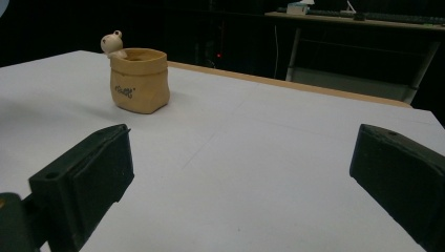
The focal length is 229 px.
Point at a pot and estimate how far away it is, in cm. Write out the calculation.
Location: (139, 79)
Endpoints: (110, 82), (167, 80)
Span in the image = √((167 - 110)² + (82 - 80)²) = 57 px
Actual span ≈ 7.8 cm
Distance from the camera = focal length · actual span / span in the image = 229 · 7.8 / 57 = 31.3 cm
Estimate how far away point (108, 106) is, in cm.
34.4
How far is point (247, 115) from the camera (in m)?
0.334
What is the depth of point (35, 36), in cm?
112.3
